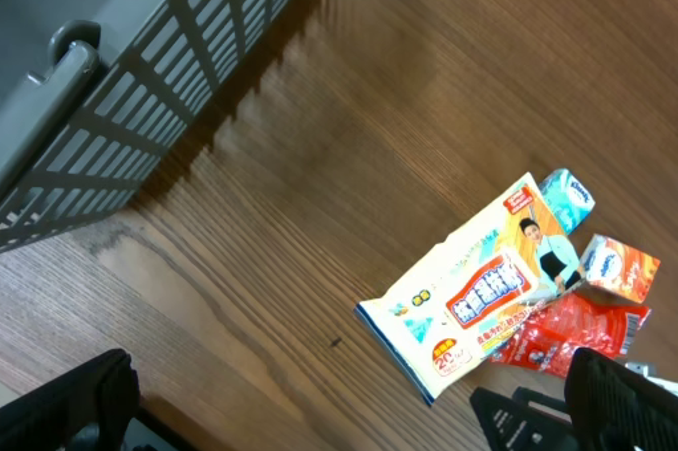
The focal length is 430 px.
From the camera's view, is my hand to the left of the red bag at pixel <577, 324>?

Yes

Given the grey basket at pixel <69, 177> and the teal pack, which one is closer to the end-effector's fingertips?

The grey basket

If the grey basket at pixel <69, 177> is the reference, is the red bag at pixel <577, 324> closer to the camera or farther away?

Farther

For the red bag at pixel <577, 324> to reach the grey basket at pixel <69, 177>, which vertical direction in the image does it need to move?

Up

